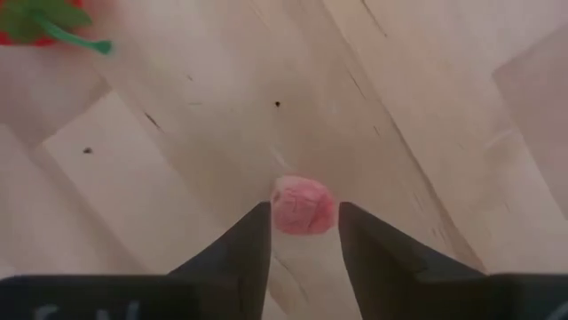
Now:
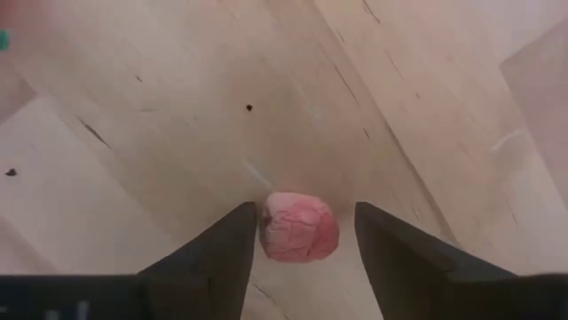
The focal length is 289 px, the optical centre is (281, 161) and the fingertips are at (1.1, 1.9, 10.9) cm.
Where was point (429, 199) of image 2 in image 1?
[429, 187]
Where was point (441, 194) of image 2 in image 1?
[440, 183]
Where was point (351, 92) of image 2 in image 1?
[362, 94]
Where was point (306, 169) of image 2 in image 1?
[322, 157]
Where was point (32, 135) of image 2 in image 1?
[106, 122]
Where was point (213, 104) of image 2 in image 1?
[248, 100]
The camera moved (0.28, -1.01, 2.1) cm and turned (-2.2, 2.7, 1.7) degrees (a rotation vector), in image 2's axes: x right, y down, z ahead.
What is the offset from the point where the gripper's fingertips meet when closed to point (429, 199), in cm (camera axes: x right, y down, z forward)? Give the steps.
Match in image 1: (429, 187)
Lens distortion: small
Without the rotation = (429, 187) rotated by (2.2, -2.7, -1.7) degrees = (412, 171)
Shift in y = 171 − 199 = -28 px
Pixels from centre = 171 − 161 = 10 px
Depth = (focal length × move down − pixels from centre × move ahead) / shift = (289 × (-1.01) − 10 × 2.1) / (-28) = (-291.89 − 21) / (-28) = -312.89 / (-28) = 11.2 cm
Right of the camera = (x − centre x) × depth / focal length = (429 − 281) × 11.2 / 289 = 5.7 cm
Down from the camera = (y − centre y) × depth / focal length = (199 − 161) × 11.2 / 289 = 1.5 cm
From the fingertips = (right, down, depth) − fingertips = (5.7, 1.5, 11.2) − (1.1, 1.9, 10.9) = (4.6, -0.4, 0.3) cm
Is that point where the fingertips would close? maybe
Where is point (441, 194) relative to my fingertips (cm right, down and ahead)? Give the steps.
Match in image 1: (440, 183)
Lens distortion: small
Without the rotation = (440, 183) rotated by (2.2, -2.7, -1.7) degrees = (423, 167)
Shift in y = 167 − 194 = -27 px
Pixels from centre = 167 − 161 = 6 px
Depth = (focal length × move down − pixels from centre × move ahead) / shift = (289 × (-1.01) − 6 × 2.1) / (-27) = (-291.89 − 12.6) / (-27) = -304.49 / (-27) = 11.3 cm
Right of the camera = (x − centre x) × depth / focal length = (441 − 281) × 11.3 / 289 = 6.3 cm
Down from the camera = (y − centre y) × depth / focal length = (194 − 161) × 11.3 / 289 = 1.3 cm
From the fingertips = (right, down, depth) − fingertips = (6.3, 1.3, 11.3) − (1.1, 1.9, 10.9) = (5.2, -0.6, 0.4) cm
Is that point where the fingertips would close? no
